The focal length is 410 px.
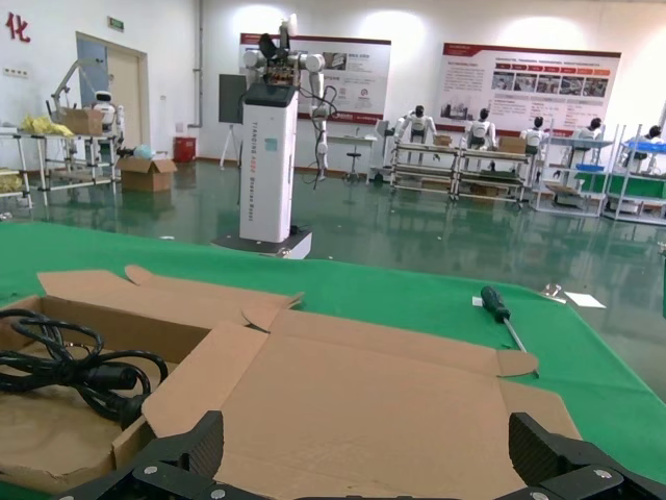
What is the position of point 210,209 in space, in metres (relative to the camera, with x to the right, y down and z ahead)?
(-1.331, -0.455, 4.356)

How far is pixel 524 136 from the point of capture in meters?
5.773

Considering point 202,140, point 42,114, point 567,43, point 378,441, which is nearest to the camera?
point 378,441

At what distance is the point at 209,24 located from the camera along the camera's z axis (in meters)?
6.393

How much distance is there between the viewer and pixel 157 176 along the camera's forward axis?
5081mm

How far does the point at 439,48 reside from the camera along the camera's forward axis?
19.344ft

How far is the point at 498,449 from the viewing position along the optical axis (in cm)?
29.7

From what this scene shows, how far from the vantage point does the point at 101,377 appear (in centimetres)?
35.6

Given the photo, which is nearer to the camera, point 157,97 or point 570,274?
point 570,274

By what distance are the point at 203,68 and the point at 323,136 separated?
15.896 feet

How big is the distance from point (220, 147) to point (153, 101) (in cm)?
123.0

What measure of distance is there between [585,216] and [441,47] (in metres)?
3.124

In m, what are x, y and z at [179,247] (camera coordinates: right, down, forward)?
(-0.323, -0.011, 0.845)

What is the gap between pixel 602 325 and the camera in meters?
2.489

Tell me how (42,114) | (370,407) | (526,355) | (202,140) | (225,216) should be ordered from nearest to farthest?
1. (370,407)
2. (526,355)
3. (225,216)
4. (42,114)
5. (202,140)

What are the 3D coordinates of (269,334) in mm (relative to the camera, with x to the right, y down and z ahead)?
(-68, 85, 421)

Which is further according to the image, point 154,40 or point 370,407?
point 154,40

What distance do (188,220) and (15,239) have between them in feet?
10.537

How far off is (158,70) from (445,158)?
4.459m

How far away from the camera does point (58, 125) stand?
4.074m

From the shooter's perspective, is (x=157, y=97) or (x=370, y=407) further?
(x=157, y=97)

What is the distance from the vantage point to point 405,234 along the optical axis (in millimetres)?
3991

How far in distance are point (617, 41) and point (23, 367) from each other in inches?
283.12
